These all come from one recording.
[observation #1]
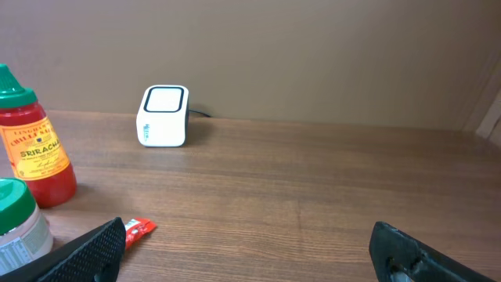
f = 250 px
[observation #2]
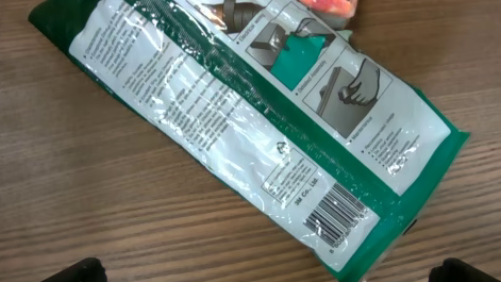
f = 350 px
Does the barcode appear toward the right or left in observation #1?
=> left
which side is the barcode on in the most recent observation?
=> right
